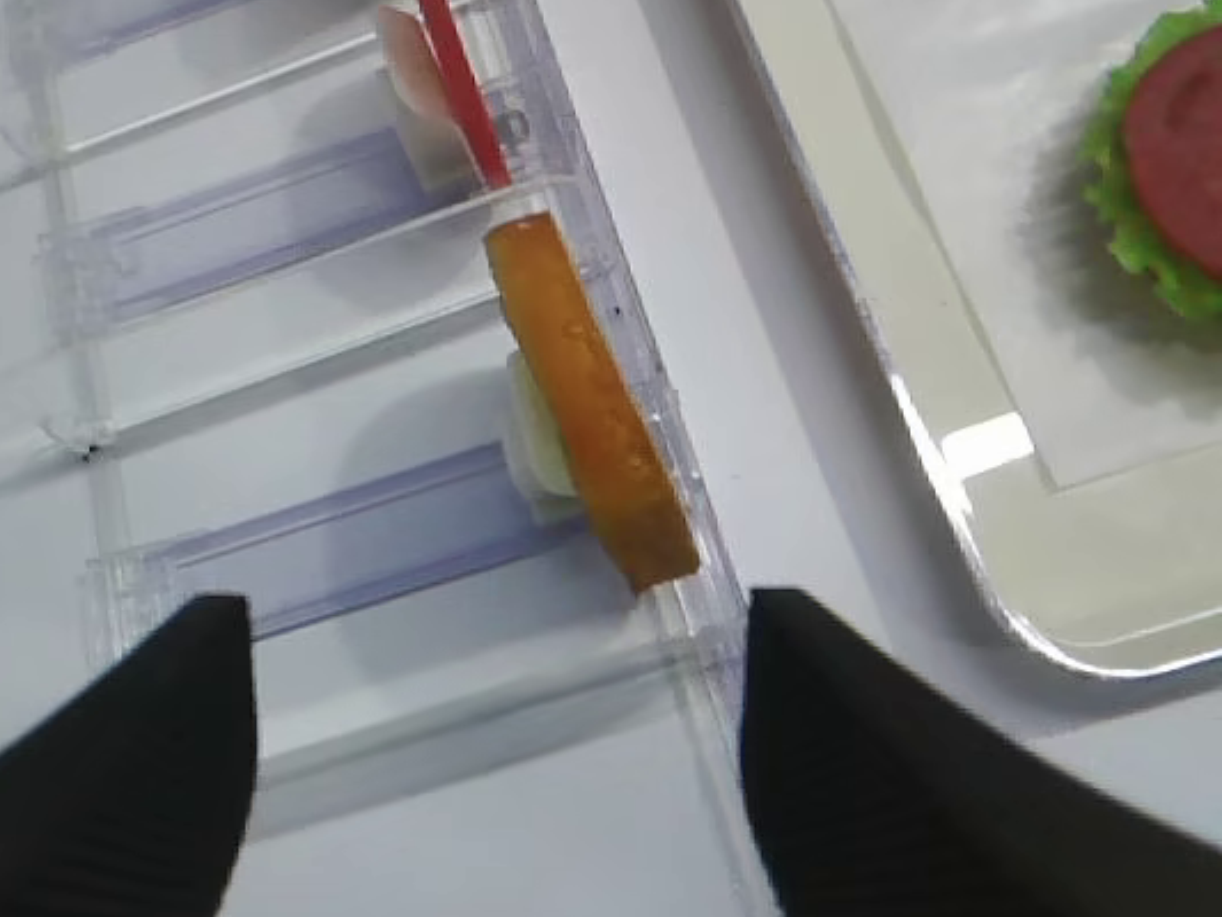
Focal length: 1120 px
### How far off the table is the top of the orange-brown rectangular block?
about 0.097 m

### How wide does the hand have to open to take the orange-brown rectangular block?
about 0.016 m

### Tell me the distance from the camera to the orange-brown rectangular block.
about 0.233 m

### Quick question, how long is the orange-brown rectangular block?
about 0.092 m

